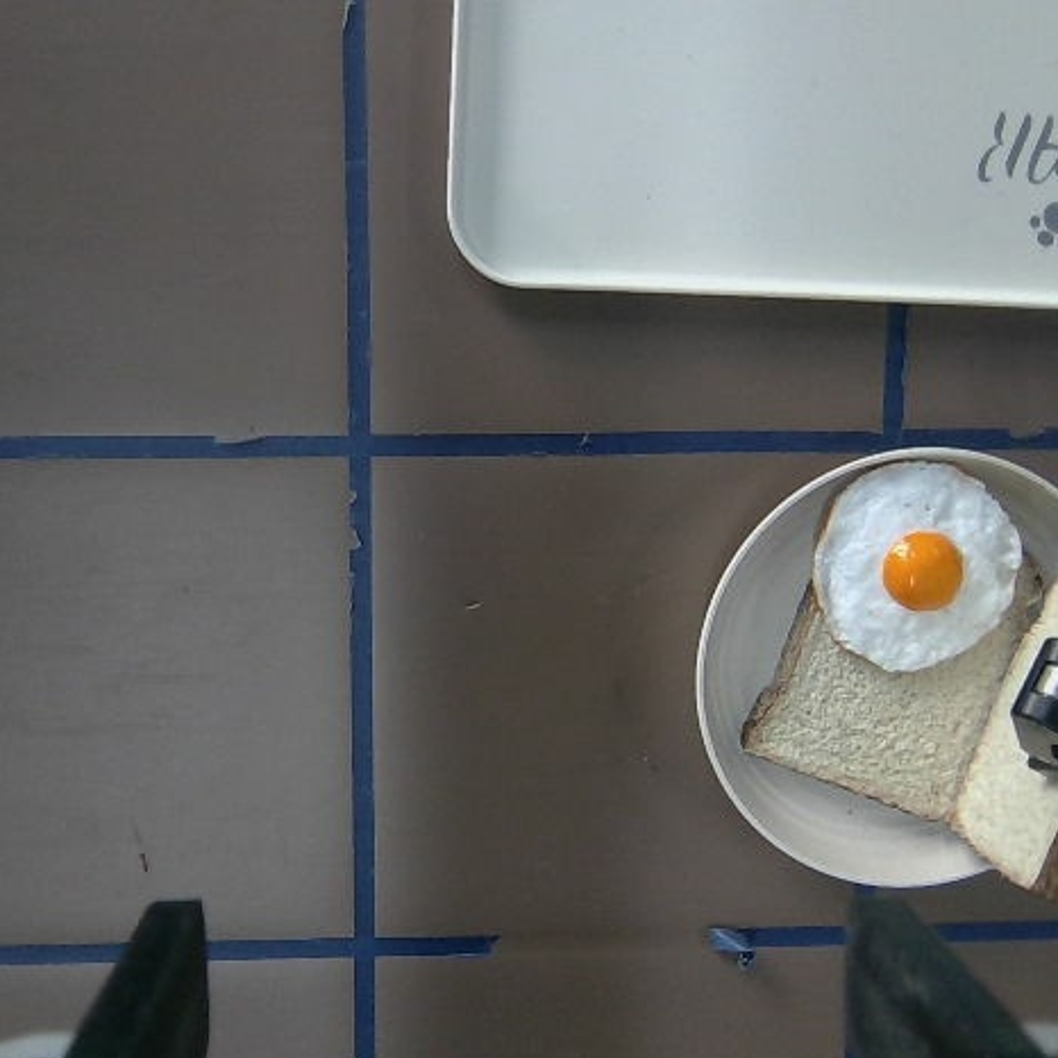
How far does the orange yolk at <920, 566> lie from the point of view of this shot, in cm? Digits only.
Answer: 44.5
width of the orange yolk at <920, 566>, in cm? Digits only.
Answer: 3.3
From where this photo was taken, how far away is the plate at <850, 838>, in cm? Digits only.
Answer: 48.4
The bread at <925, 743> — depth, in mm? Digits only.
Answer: 474
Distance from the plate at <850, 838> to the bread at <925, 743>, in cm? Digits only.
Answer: 5.5
